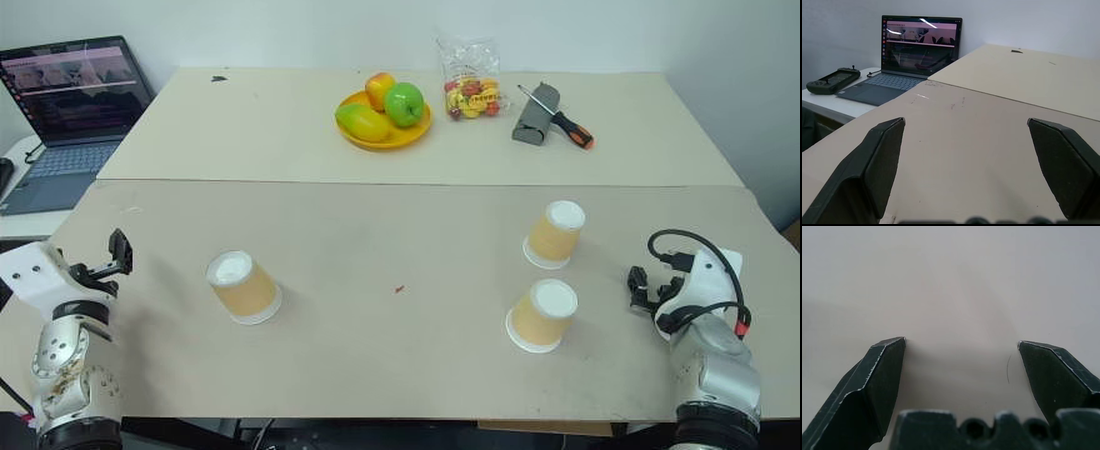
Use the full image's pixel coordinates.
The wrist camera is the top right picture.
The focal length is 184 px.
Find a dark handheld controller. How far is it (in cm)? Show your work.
Pixel: (832, 79)
Opposite edges: (810, 92), (859, 71)
Apparent size = √((859 − 810)² + (92 − 71)²) = 53 px
True size ≈ 19.6 cm
Distance = focal length × true size / apparent size = 184 × 19.6 / 53 = 68.0 cm
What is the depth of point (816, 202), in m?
0.053
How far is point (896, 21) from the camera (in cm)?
72.0
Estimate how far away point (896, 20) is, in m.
0.719
